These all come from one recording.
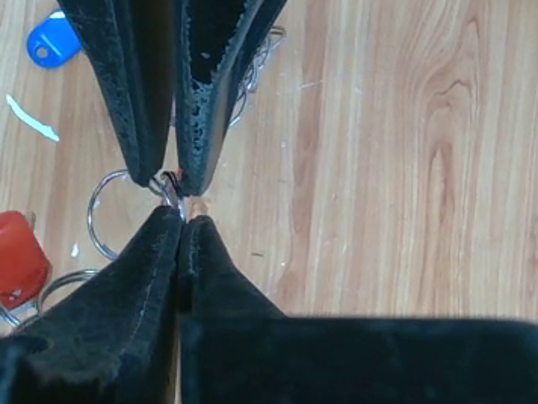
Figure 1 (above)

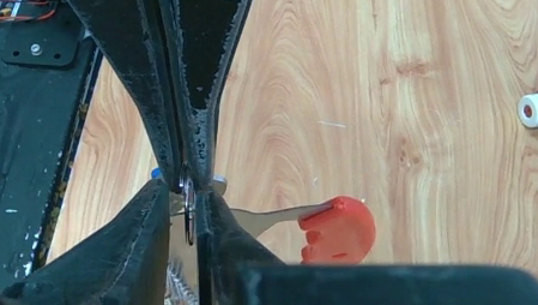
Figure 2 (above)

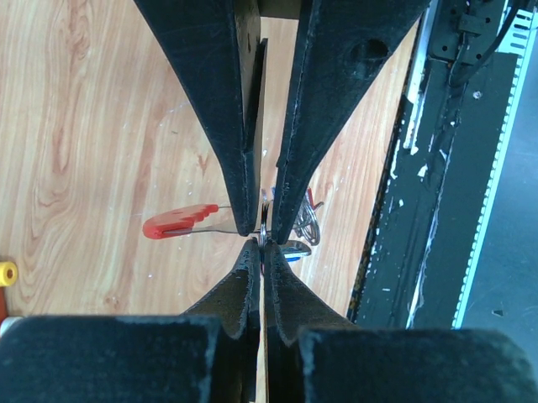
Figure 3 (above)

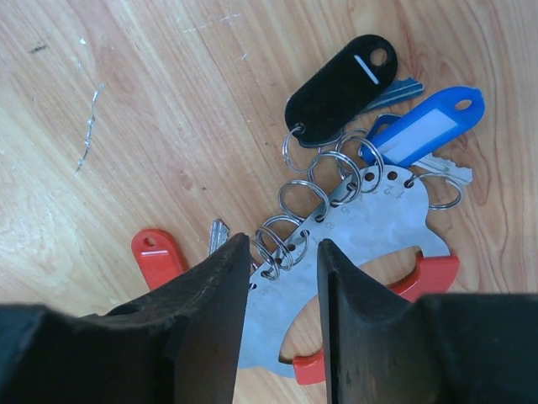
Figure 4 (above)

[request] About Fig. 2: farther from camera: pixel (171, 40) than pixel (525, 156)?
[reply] No.
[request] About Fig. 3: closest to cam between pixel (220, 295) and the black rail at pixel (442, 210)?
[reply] Pixel (220, 295).
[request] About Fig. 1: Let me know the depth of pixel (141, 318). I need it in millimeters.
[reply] About 86 mm.
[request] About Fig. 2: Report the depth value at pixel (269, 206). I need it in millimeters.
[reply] About 410 mm.
